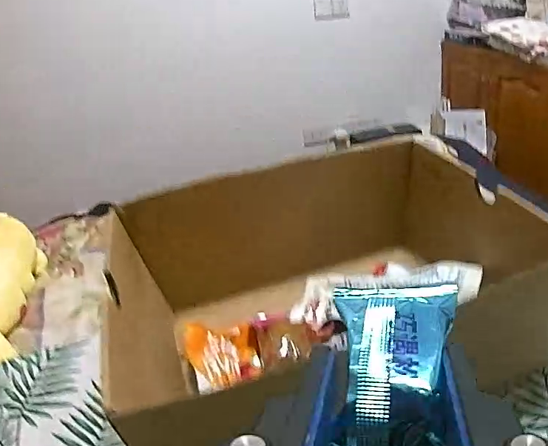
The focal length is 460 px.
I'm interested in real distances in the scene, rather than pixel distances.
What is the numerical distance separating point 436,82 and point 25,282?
210.5cm

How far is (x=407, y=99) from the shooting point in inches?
87.78

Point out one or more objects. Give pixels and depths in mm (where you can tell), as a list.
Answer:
- orange packet (220,355): 368 mm
- open cardboard box (276,210): 438 mm
- white wrapper (438,278)
- blue snack packet (394,351): 111 mm

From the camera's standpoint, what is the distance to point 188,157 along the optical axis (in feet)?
6.795

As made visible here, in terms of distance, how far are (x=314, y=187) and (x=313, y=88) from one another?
1751mm

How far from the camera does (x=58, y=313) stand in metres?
0.897

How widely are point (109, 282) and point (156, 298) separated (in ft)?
0.357

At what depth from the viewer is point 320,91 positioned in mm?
2097

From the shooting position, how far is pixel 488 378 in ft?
0.914

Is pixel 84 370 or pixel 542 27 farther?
pixel 542 27

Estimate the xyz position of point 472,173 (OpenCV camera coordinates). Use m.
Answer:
(0.168, -0.044, 0.363)

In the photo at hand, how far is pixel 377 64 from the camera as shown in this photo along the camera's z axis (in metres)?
2.103

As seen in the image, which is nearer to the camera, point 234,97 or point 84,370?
point 84,370

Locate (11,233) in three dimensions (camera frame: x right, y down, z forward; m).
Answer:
(-0.638, 0.017, 0.958)

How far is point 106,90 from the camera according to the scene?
1820 mm

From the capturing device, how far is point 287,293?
455 mm

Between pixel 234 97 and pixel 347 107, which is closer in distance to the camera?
pixel 234 97

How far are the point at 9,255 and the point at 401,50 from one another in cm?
192.8
